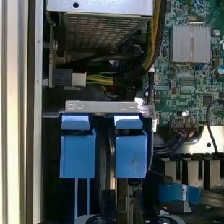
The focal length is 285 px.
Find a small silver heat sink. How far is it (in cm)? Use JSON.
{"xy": [192, 44], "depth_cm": 31.1}
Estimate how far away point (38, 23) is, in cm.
15.3
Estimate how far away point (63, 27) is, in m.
0.195
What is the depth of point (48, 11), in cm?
16.0
